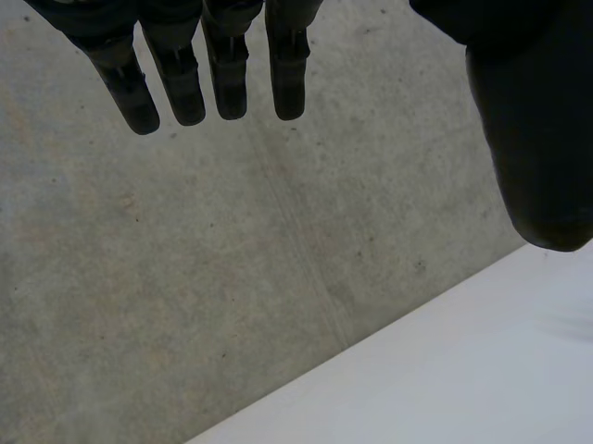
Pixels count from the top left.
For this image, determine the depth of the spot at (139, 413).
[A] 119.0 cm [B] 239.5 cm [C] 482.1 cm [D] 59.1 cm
D
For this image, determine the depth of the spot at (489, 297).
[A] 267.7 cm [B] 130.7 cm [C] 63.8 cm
C
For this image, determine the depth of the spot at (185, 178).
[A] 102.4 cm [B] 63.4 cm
B
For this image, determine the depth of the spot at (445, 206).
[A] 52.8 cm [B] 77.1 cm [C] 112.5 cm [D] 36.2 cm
B
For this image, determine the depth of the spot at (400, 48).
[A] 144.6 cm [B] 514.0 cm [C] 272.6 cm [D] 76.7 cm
D
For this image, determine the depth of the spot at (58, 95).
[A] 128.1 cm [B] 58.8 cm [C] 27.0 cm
B
